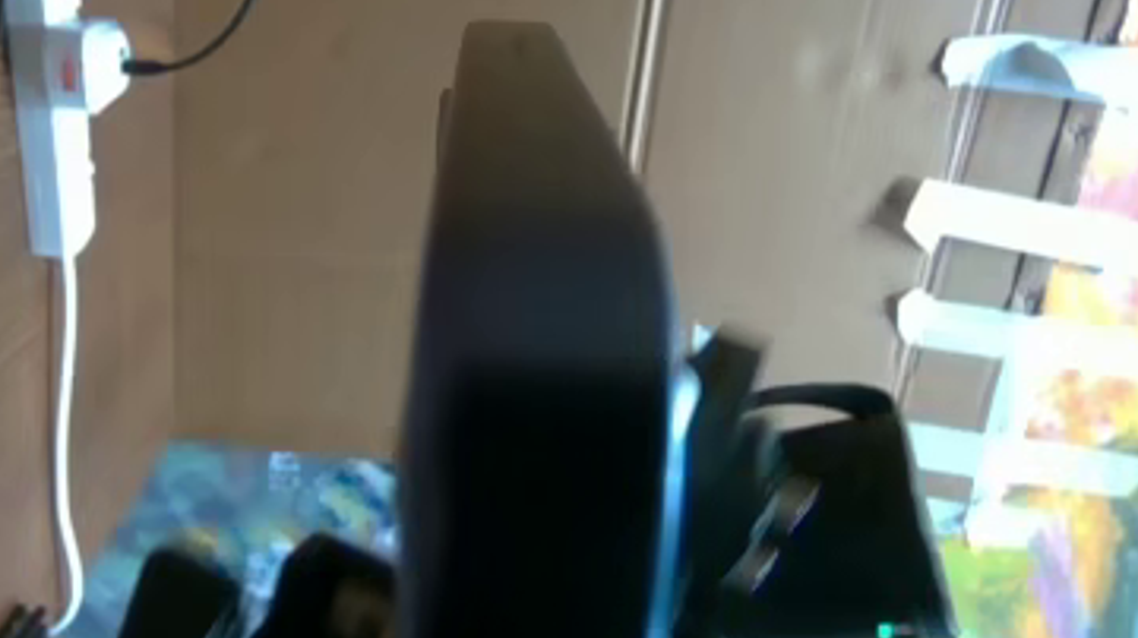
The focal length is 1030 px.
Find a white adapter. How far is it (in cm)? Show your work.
Pixel: (64, 52)
Opposite edges: (14, 92), (124, 82)
Apparent size = √((124 - 14)² + (92 - 82)²) = 110 px
Real size ≈ 6.5 cm
Distance from the camera = focal length × real size / apparent size = 1030 × 6.5 / 110 = 60.9 cm
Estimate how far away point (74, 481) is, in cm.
79.1
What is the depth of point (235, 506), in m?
1.167
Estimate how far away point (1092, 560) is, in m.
1.132
